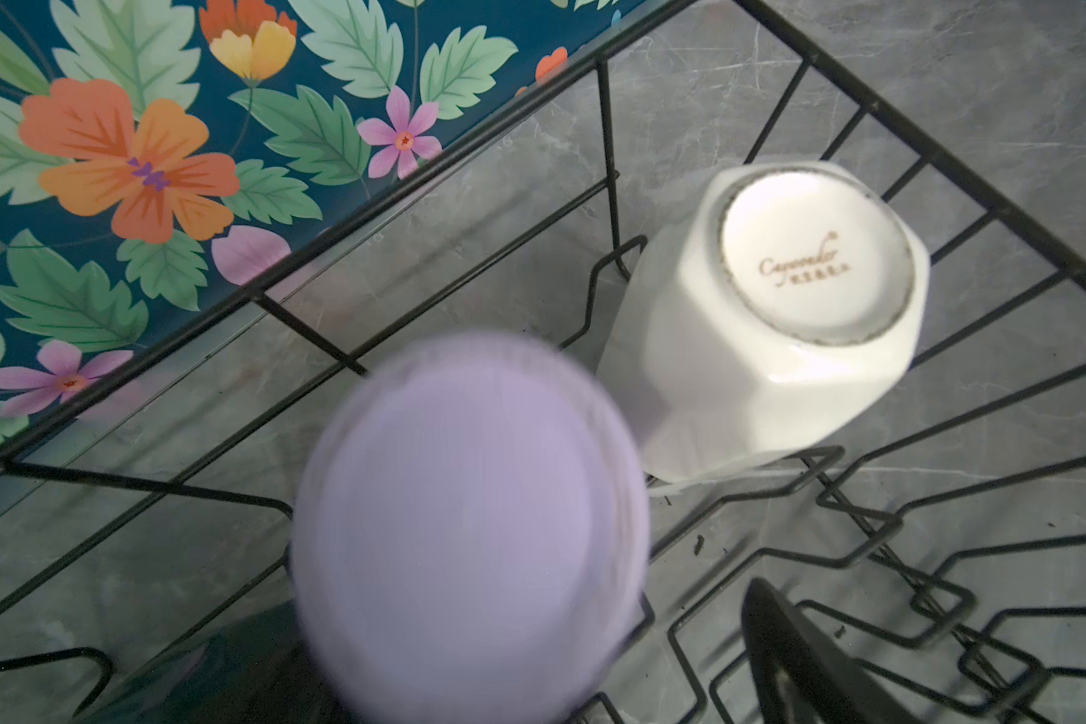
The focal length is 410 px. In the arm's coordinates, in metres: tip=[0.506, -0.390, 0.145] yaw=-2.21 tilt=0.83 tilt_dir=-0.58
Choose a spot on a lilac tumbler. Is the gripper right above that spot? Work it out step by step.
Lilac tumbler: pixel (472, 529)
Spot straight below the gripper: (552, 606)
Offset right in the picture ≈ -0.011 m
Offset up in the picture ≈ 0.016 m
Picture right, in the arm's axes = (cos(yaw), sin(yaw)) = (cos(-2.21), sin(-2.21)) = (-0.597, -0.803)
Picture up, in the arm's axes = (-sin(yaw), cos(yaw)) = (0.803, -0.597)
Move = offset right * picture right + offset up * picture up = -0.011 * (-0.597, -0.803) + 0.016 * (0.803, -0.597) = (0.019, -0.001) m
New position = tip + move = (0.506, -0.390) + (0.019, -0.001) = (0.525, -0.391) m
Distance to move = sqrt(0.019^2 + (-0.001)^2) = 0.019 m
Lined up (within 0.02 m)? 0.019 < 0.02, so yes
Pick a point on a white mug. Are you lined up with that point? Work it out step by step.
White mug: pixel (768, 323)
Spot straight below the gripper: (552, 606)
Offset right in the picture ≈ 0.050 m
Offset up in the picture ≈ 0.056 m
Picture right, in the arm's axes = (cos(yaw), sin(yaw)) = (cos(-2.21), sin(-2.21)) = (-0.597, -0.803)
Picture up, in the arm's axes = (-sin(yaw), cos(yaw)) = (0.803, -0.597)
Move = offset right * picture right + offset up * picture up = 0.050 * (-0.597, -0.803) + 0.056 * (0.803, -0.597) = (0.015, -0.074) m
New position = tip + move = (0.506, -0.390) + (0.015, -0.074) = (0.521, -0.464) m
Distance to move = sqrt(0.015^2 + (-0.074)^2) = 0.076 m
Lined up (within 0.02 m)? 0.076 >= 0.02, so no
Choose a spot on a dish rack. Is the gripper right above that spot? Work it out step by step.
Dish rack: pixel (943, 600)
Spot straight below the gripper: (552, 606)
Offset right in the picture ≈ 0.181 m
Offset up in the picture ≈ -0.014 m
Picture right, in the arm's axes = (cos(yaw), sin(yaw)) = (cos(-2.21), sin(-2.21)) = (-0.597, -0.803)
Picture up, in the arm's axes = (-sin(yaw), cos(yaw)) = (0.803, -0.597)
Move = offset right * picture right + offset up * picture up = 0.181 * (-0.597, -0.803) + (-0.014) * (0.803, -0.597) = (-0.119, -0.137) m
New position = tip + move = (0.506, -0.390) + (-0.119, -0.137) = (0.387, -0.527) m
Distance to move = sqrt((-0.119)^2 + (-0.137)^2) = 0.181 m
Lined up (within 0.02 m)? 0.181 >= 0.02, so no
